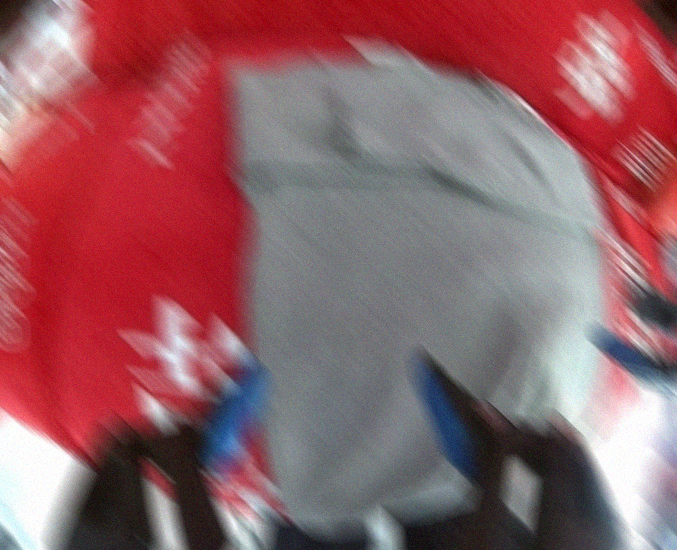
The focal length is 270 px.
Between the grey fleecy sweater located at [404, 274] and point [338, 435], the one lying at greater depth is the grey fleecy sweater located at [404, 274].
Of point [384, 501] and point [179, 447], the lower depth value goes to point [179, 447].
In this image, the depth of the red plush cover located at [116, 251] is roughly 16.4 cm.
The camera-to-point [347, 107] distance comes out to 19.9 cm.
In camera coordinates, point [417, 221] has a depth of 18.9 cm.
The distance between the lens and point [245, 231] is 17.8 cm.
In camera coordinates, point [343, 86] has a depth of 21.1 cm.
